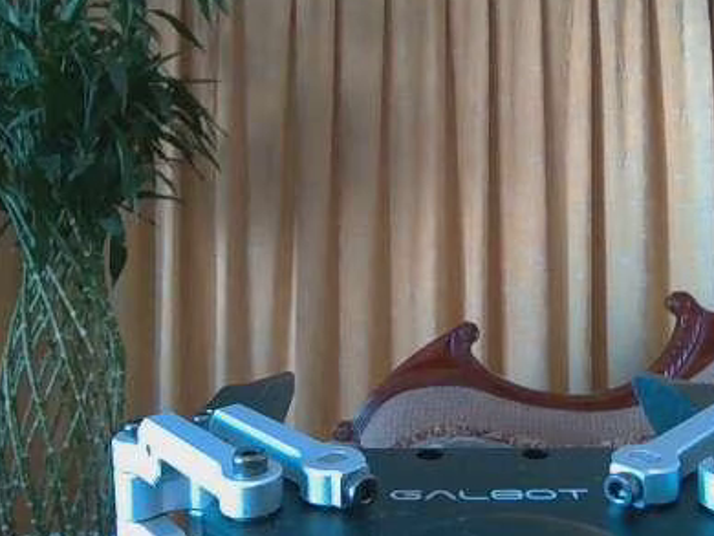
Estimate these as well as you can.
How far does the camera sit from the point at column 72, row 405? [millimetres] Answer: The depth is 1897 millimetres.
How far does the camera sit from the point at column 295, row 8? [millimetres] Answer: The depth is 2484 millimetres.
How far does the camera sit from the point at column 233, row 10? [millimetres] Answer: The depth is 2510 millimetres.
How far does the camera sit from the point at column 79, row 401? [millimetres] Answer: The depth is 1858 millimetres.
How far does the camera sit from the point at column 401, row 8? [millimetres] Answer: The depth is 2426 millimetres.
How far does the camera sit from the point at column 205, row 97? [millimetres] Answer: The depth is 2538 millimetres.
